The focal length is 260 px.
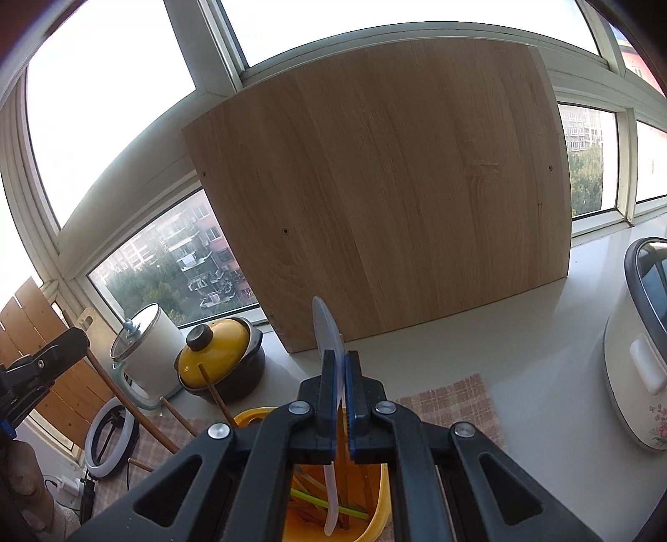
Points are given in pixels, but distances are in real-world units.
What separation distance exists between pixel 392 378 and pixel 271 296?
0.720 ft

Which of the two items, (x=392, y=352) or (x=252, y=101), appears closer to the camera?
(x=252, y=101)

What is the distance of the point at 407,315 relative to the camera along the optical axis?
39.7cm

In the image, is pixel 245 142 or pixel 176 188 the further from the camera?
pixel 176 188

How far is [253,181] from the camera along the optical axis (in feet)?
0.997

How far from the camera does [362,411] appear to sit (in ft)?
0.259

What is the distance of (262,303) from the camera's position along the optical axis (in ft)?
1.308

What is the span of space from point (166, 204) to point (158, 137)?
0.134 meters

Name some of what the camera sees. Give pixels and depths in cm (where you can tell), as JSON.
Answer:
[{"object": "translucent white plastic spoon", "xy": [329, 334], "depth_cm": 13.5}, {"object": "holder", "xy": [375, 513]}, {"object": "leaning wooden board", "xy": [375, 188], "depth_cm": 30.2}, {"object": "worktop", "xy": [500, 334], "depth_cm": 32.6}]

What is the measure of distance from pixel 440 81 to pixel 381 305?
33.7cm

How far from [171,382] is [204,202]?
1.235 ft

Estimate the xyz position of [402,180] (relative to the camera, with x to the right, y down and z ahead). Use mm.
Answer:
(85, -138, 295)

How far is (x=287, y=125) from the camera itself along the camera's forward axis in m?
0.266

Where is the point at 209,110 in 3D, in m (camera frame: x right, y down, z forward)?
(-0.170, -0.241, 0.251)

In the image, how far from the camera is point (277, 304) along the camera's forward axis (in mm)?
398

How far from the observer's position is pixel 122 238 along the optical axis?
41.9cm

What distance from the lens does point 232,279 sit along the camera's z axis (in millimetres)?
538

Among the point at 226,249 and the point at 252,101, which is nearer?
the point at 252,101
